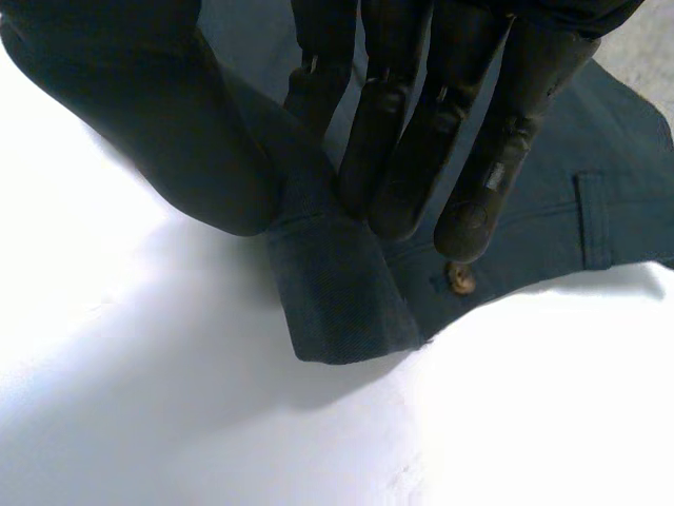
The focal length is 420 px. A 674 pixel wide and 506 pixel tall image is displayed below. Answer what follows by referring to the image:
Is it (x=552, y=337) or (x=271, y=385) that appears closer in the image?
(x=271, y=385)

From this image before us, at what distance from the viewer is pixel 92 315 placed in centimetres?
13.0

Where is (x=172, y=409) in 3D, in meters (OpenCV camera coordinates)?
(-0.049, 0.049, 0.126)

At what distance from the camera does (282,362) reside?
5.84 inches

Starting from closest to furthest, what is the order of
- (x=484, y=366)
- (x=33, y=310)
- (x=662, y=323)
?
(x=33, y=310), (x=484, y=366), (x=662, y=323)

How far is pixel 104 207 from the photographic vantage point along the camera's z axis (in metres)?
0.147

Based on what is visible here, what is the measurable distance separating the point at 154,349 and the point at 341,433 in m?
0.070

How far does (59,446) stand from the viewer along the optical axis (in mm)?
111

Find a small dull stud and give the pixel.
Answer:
(459, 279)

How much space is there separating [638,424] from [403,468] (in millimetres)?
159

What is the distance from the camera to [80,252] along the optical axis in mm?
137

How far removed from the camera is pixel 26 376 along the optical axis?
116 millimetres

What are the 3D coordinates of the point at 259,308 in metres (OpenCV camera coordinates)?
(-0.027, 0.022, 0.154)

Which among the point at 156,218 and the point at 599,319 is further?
the point at 599,319

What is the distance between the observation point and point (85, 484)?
0.110m

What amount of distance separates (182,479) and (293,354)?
2.05 inches

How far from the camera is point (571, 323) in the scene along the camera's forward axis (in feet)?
0.768

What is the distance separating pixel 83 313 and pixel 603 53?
25.40 inches
